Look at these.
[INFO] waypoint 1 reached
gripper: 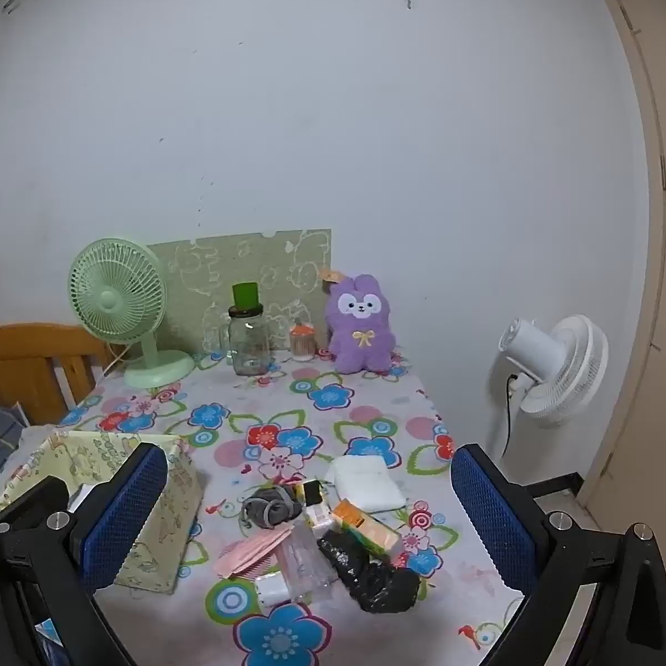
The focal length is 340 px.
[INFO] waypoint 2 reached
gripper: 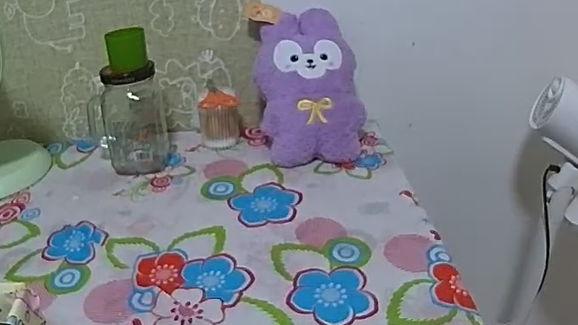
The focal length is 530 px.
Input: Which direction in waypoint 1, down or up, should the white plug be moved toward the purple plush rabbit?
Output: up
